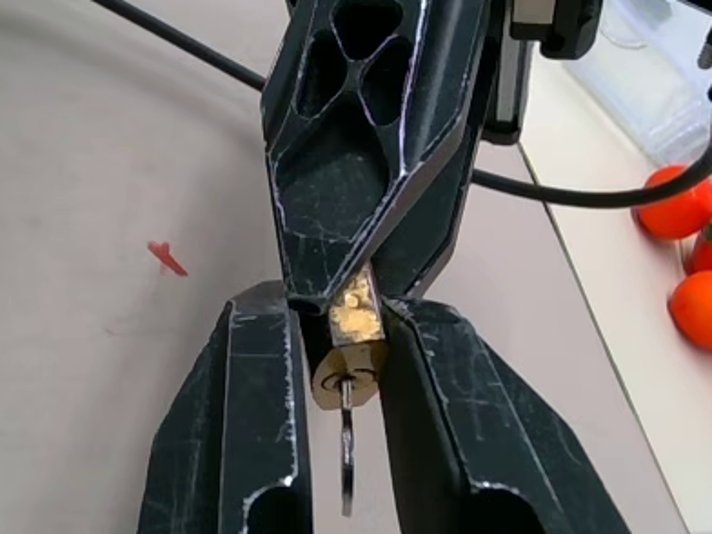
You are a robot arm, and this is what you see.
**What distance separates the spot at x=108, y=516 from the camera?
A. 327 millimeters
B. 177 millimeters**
B

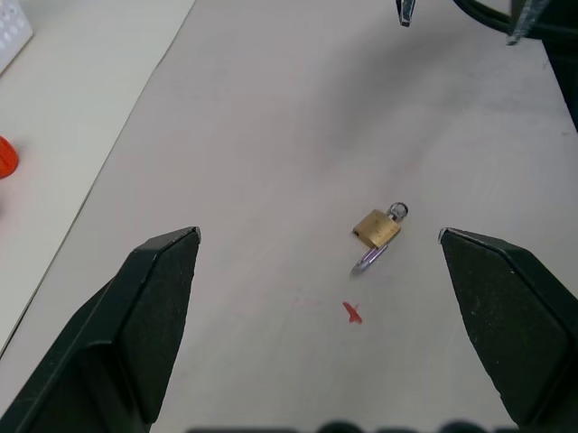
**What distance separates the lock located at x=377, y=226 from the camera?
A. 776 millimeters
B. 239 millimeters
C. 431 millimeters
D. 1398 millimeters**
B

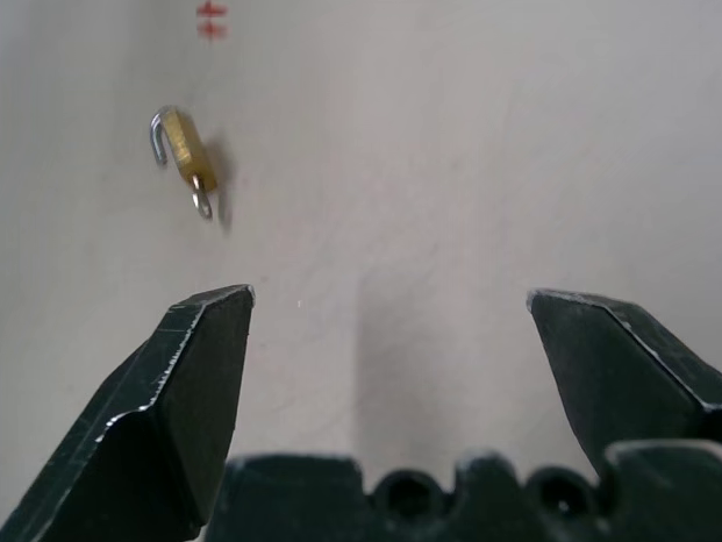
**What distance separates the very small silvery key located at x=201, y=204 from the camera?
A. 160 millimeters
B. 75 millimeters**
A

